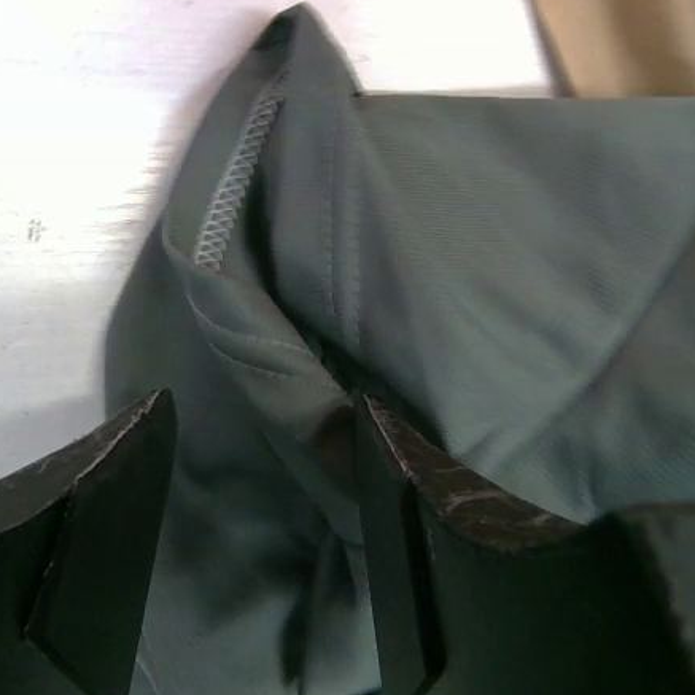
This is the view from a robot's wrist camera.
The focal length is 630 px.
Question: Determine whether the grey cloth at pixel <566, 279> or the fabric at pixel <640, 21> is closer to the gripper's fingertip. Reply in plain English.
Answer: Given the grey cloth and the fabric at pixel <640, 21>, the closer one to the gripper is the grey cloth.

